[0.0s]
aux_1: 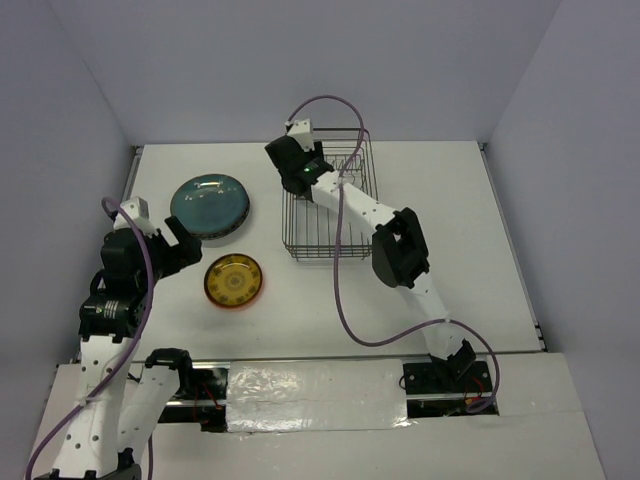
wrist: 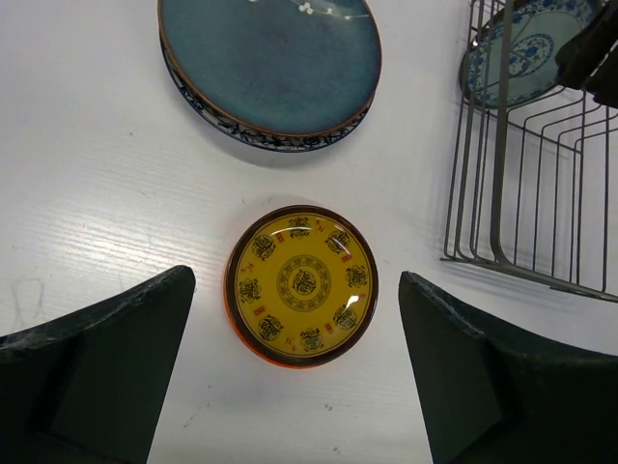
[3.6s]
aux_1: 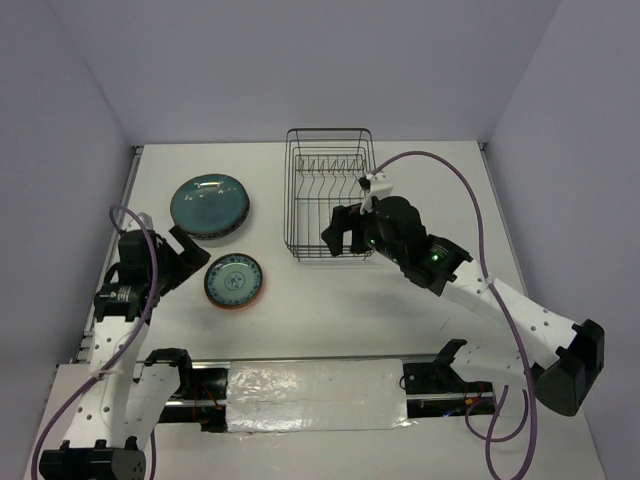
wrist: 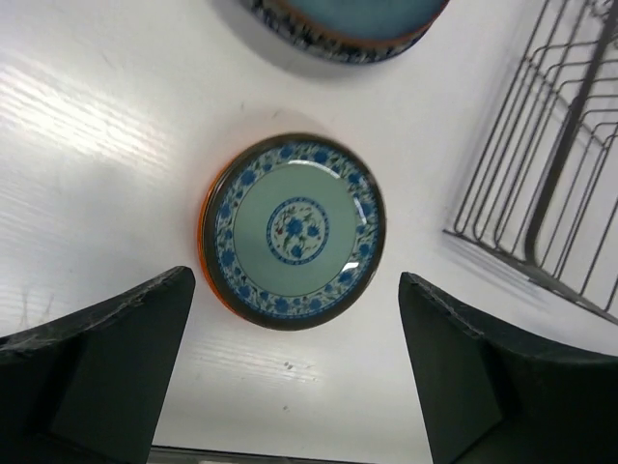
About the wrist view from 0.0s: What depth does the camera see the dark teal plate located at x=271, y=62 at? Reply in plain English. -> I'd say 36.2 cm.
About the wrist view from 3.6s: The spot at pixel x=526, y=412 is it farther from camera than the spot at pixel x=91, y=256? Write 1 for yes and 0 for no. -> 0
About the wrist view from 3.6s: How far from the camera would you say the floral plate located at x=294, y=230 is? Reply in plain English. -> Roughly 29.8 cm from the viewpoint.
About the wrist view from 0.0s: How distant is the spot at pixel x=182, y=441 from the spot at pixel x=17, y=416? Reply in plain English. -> About 30.4 cm, straight-line.
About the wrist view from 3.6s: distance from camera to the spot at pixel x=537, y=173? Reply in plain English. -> Around 44.9 cm.
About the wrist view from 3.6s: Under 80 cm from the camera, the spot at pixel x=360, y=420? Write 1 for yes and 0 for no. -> 1
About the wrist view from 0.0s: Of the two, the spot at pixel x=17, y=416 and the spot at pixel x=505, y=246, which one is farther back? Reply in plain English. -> The spot at pixel x=505, y=246, by depth.
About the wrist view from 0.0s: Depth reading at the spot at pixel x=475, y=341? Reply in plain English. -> I'd say 8.0 cm.
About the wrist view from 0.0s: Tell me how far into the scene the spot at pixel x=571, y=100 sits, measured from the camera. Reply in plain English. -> It's 54.8 cm away.
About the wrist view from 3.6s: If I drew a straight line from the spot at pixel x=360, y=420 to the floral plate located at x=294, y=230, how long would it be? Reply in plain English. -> Straight line: 21.9 cm.
